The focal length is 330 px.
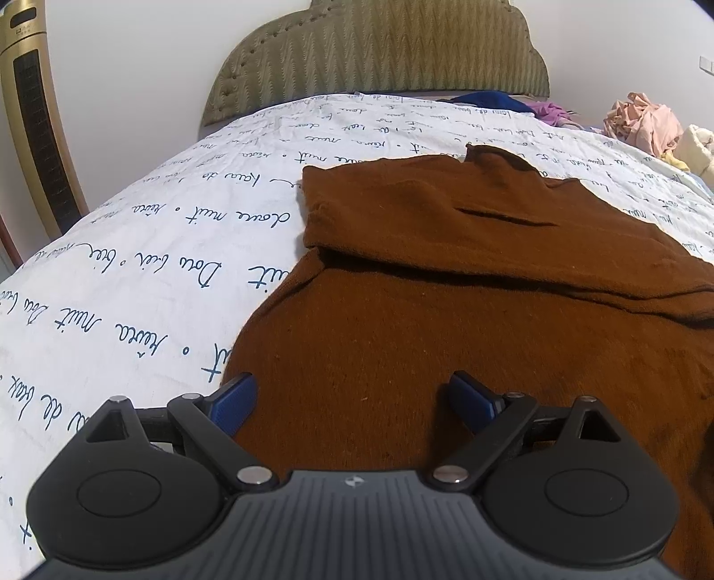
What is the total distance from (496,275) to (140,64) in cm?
101.4

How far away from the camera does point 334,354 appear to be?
16.0cm

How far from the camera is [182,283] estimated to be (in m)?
0.203

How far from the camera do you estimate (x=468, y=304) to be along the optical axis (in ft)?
0.610

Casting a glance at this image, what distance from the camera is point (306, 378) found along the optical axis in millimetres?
148

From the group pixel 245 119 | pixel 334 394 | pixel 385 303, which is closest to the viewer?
pixel 334 394

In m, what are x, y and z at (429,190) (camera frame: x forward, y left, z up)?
(0.269, -0.065, 0.090)

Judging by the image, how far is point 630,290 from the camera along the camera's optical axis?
0.621 ft

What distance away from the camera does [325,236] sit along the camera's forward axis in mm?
210

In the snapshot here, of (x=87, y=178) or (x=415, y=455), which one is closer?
(x=415, y=455)

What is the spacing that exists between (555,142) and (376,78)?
31.69 inches

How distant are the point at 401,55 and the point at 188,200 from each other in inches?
45.64

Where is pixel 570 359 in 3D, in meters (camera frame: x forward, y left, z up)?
(0.153, -0.119, -0.035)

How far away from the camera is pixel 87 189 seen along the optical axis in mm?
708

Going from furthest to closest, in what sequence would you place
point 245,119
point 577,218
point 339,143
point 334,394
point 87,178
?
point 87,178, point 245,119, point 339,143, point 577,218, point 334,394

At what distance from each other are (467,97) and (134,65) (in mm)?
1067

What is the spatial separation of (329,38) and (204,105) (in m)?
0.455

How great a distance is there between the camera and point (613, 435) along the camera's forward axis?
0.066 metres

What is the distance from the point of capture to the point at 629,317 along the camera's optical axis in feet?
0.577

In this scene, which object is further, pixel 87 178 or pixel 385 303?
pixel 87 178

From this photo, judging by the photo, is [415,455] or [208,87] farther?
[208,87]

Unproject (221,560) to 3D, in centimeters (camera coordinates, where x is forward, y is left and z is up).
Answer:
(3.6, 2.0, -4.0)

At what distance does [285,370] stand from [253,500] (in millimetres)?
102
